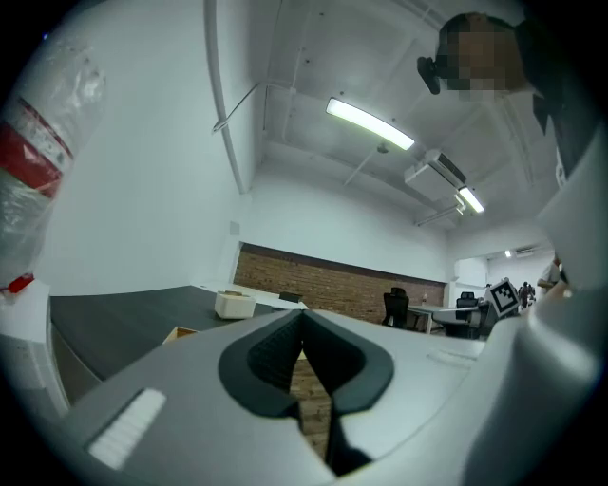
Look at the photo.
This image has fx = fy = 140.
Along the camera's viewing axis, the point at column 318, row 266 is 2.32 m out.
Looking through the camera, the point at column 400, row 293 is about 1.83 m away.
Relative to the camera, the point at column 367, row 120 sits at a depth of 1.22 m.
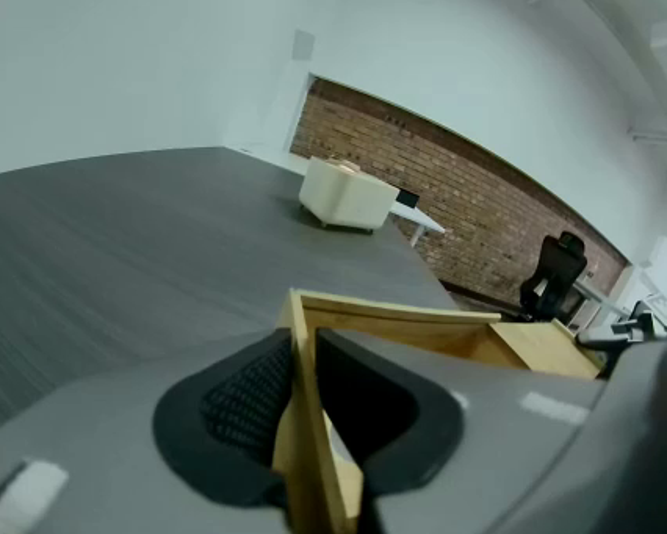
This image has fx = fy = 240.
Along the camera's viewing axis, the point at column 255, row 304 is 0.23 m out.
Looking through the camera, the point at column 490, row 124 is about 1.55 m away.
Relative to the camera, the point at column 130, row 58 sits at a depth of 0.25 m.
